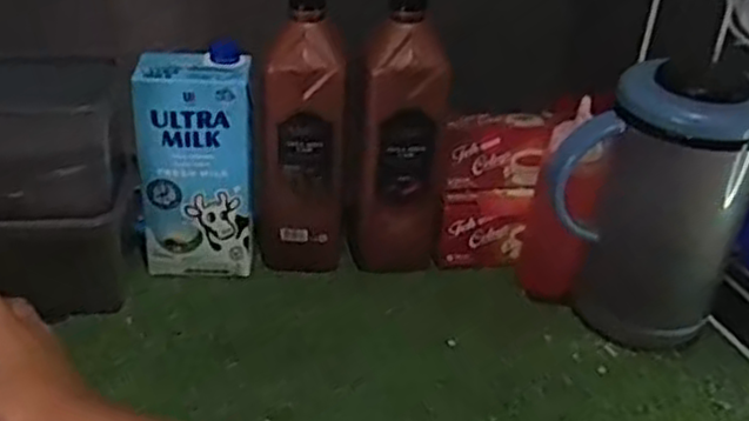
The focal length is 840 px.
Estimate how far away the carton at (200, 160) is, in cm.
74.9
